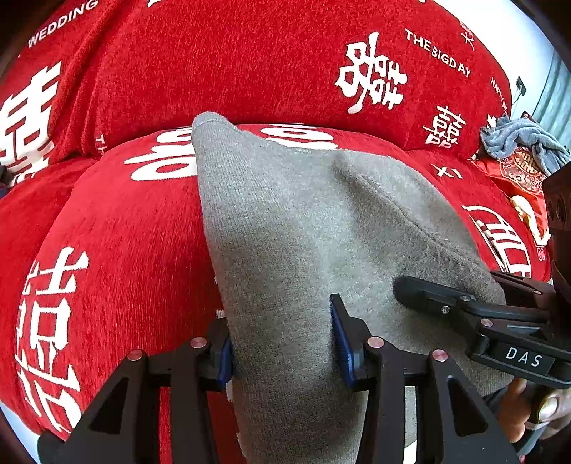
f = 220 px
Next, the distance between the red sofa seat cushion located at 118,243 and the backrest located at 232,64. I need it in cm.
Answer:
33.2 cm
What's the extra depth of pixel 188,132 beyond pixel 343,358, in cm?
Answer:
27.2 cm
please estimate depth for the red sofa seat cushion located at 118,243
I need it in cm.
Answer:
16.3 cm
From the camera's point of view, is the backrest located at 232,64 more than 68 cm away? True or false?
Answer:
false
